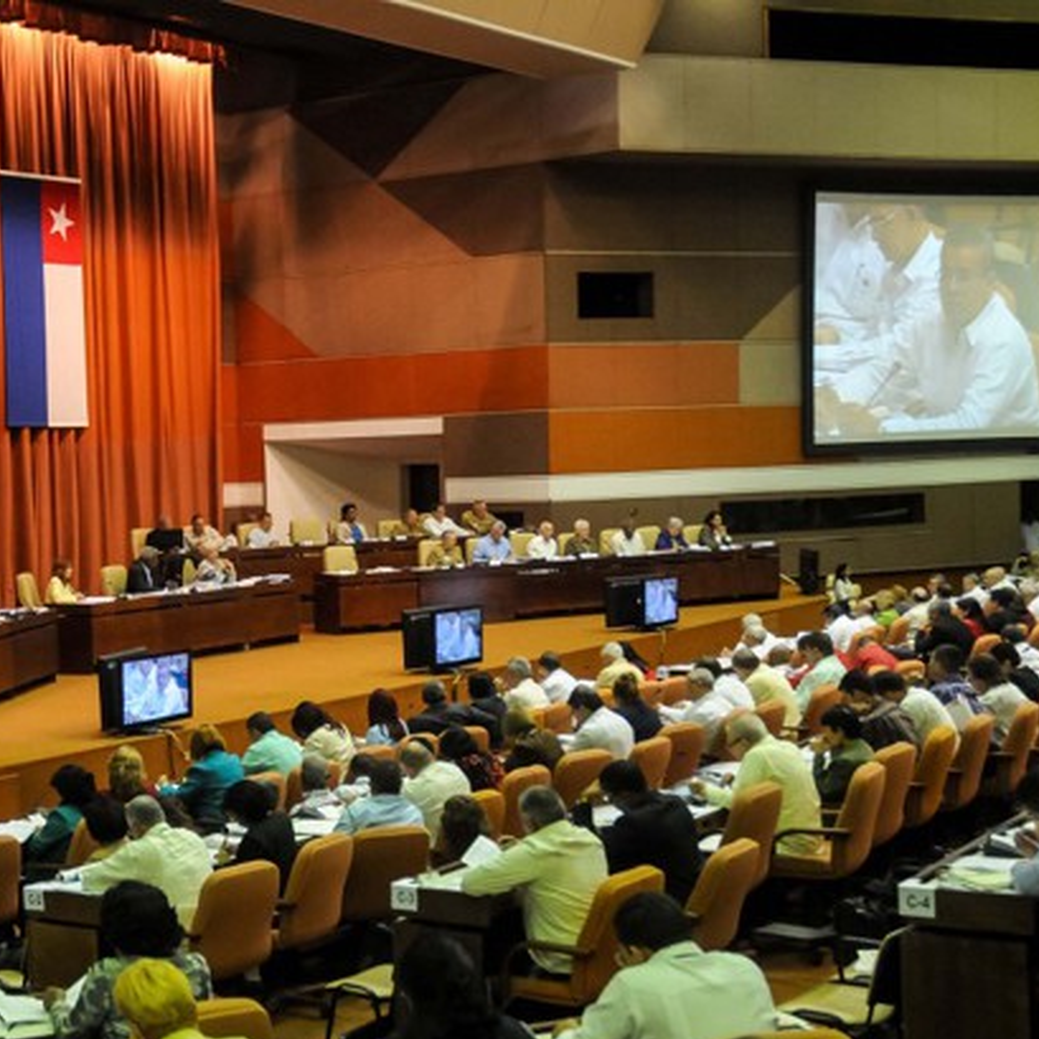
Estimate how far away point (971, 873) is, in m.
6.164
